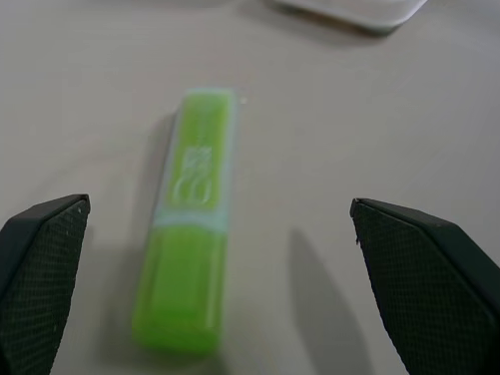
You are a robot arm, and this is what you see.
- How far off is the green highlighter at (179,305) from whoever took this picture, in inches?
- It's 4 inches away.
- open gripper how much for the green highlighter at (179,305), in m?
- I'd say 0.02 metres.
